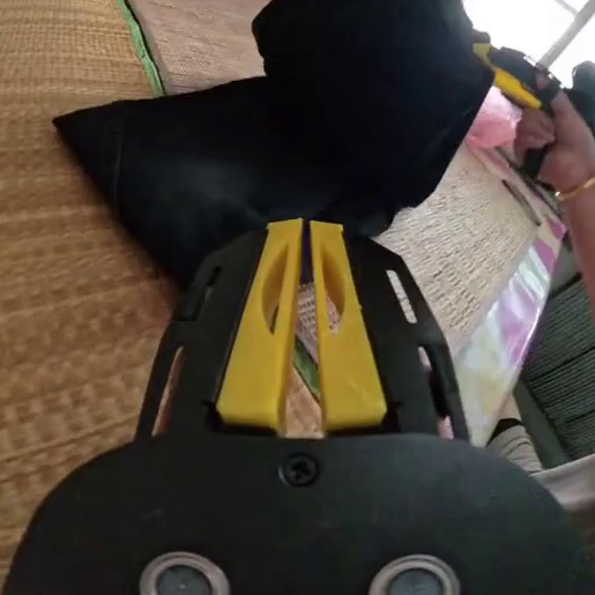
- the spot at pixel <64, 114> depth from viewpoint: 0.286 m
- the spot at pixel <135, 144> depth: 0.316 m
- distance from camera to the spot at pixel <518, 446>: 0.651 m
